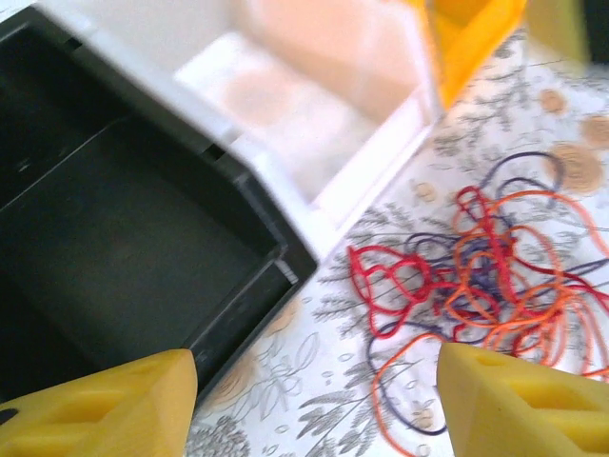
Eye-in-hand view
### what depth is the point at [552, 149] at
253 mm

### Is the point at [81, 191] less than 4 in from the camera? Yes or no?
No

